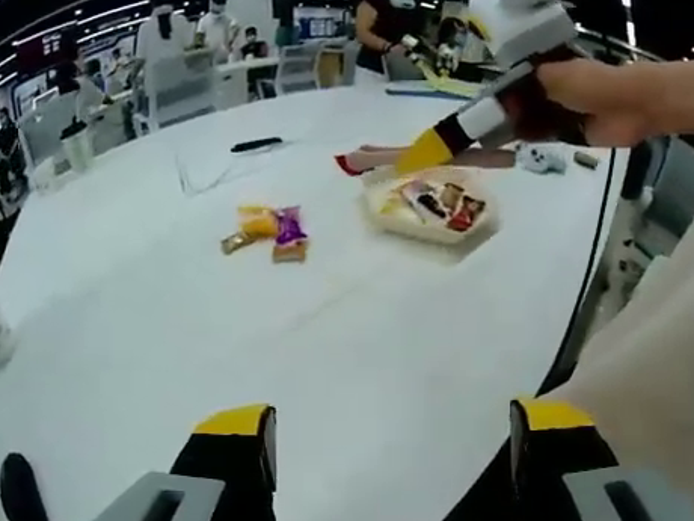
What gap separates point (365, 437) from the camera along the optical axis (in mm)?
222

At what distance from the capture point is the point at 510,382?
24.9 centimetres

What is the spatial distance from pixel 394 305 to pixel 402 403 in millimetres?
110

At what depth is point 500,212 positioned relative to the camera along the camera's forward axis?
474mm

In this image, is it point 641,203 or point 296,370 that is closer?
point 296,370

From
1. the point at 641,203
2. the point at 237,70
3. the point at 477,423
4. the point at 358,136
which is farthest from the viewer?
the point at 237,70

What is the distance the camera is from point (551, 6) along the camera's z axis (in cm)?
13.7

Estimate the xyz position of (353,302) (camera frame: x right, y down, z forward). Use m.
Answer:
(0.007, 0.044, 0.331)

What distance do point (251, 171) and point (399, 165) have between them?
16.36 inches

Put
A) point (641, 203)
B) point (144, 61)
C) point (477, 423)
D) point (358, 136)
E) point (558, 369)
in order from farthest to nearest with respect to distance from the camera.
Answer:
point (144, 61) → point (641, 203) → point (358, 136) → point (558, 369) → point (477, 423)

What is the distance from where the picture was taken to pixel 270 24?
10.530ft

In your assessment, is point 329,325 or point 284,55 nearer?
point 329,325

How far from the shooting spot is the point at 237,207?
47.9 cm

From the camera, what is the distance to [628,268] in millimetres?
1374

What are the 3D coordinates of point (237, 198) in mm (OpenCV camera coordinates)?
(-181, -100, 500)

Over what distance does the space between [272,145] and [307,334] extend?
520mm

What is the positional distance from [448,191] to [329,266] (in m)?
0.240

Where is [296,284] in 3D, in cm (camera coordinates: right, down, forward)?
(-5.6, 2.6, 35.1)

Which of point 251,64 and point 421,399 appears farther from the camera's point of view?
point 251,64

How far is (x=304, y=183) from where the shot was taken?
0.534 meters

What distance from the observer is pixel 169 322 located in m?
0.307

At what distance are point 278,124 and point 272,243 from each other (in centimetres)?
54.8

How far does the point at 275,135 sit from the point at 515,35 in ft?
2.198
